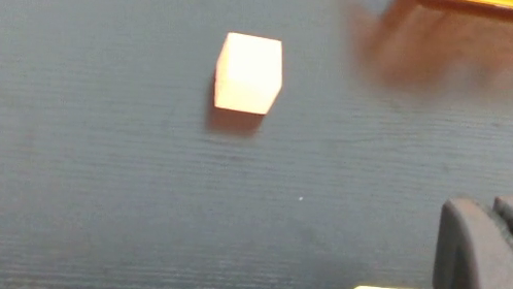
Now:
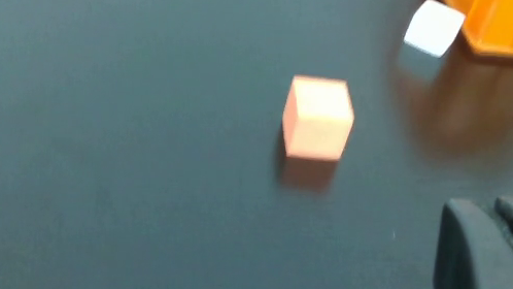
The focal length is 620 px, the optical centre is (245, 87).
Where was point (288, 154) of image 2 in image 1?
[217, 106]
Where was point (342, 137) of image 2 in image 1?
[270, 96]
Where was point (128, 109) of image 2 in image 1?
[61, 43]
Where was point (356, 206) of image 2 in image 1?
[273, 165]
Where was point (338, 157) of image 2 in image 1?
[265, 111]
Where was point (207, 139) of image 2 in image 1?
[139, 83]
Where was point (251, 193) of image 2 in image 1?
[175, 146]
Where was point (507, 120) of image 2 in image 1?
[439, 75]
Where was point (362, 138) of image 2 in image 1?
[293, 89]
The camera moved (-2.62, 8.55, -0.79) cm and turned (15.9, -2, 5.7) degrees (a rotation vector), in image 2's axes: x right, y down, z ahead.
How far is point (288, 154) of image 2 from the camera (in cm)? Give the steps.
Same point in image 1: (217, 106)
Lens distortion: small
With the camera's turn undone = (217, 106) rotated by (-15.9, 2, -5.7) degrees = (249, 286)
Shift in y = 286 - 154 = 132 px
Pixels from centre = 286 - 87 = 199 px
Depth = (focal length · move down - pixels from centre · move ahead) / shift = (620 · 8.55 - 199 · (-0.79)) / 132 = (5301 - (-157.21)) / 132 = 5458.21 / 132 = 41.4 cm
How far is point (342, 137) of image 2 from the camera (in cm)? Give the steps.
Same point in image 1: (270, 96)
Lens distortion: small
With the camera's turn undone = (270, 96) rotated by (-15.9, 2, -5.7) degrees = (303, 269)
Shift in y = 269 - 137 = 132 px
Pixels from centre = 269 - 87 = 182 px
Depth = (focal length · move down - pixels from centre · move ahead) / shift = (620 · 8.55 - 182 · (-0.79)) / 132 = (5301 - (-143.78)) / 132 = 5444.78 / 132 = 41.2 cm
